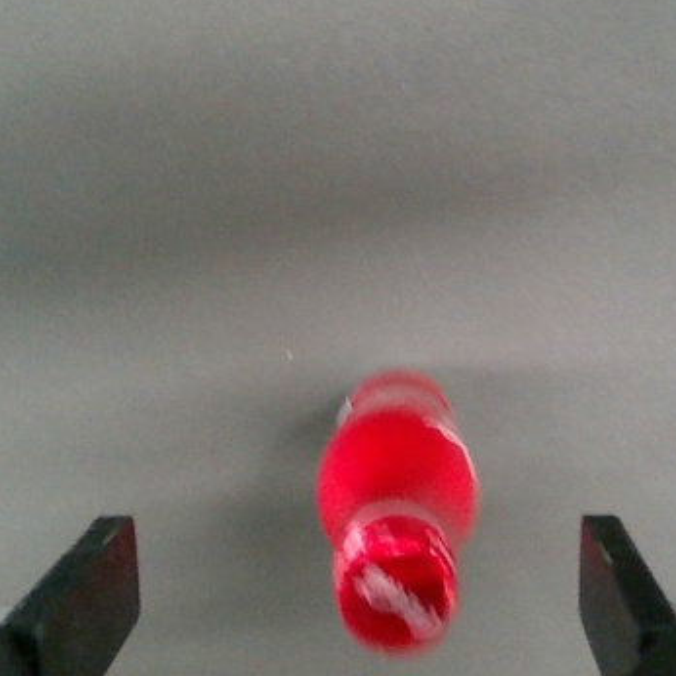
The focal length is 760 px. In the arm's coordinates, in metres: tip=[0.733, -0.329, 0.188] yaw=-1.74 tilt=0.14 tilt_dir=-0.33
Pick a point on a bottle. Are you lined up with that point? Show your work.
Bottle: pixel (399, 489)
Going straight down, the gripper lands at: (361, 453)
Gap right in the picture ≈ 0.011 m
Gap up in the picture ≈ -0.005 m
Picture right, in the arm's axes = (cos(yaw), sin(yaw)) = (cos(-1.74), sin(-1.74)) = (-0.168, -0.986)
Picture up, in the arm's axes = (-sin(yaw), cos(yaw)) = (0.986, -0.168)
Move = gap right × picture right + gap up × picture up = 0.011 × (-0.168, -0.986) + (-0.005) × (0.986, -0.168) = (-0.007, -0.010) m
Target = tip + move = (0.733, -0.329) + (-0.007, -0.010) = (0.726, -0.339) m
Distance to move = √((-0.007)² + (-0.010)²) = 0.012 m
Lined up (within 0.02 m)? 0.012 < 0.02, so yes
